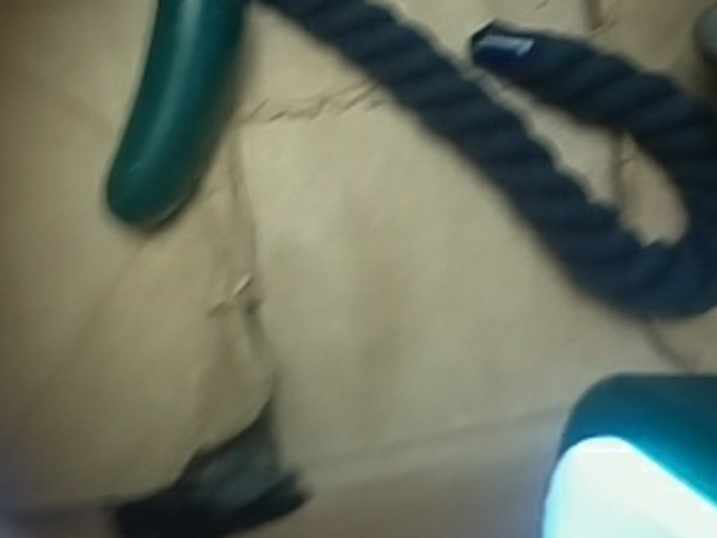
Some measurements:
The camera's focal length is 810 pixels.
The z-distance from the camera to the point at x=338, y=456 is 21.2 cm.
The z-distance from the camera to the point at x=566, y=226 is 20.3 cm.
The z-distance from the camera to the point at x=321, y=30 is 20.5 cm.
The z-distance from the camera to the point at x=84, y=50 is 20.6 cm.
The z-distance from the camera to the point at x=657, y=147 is 20.6 cm.
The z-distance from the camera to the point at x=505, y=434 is 21.4 cm.
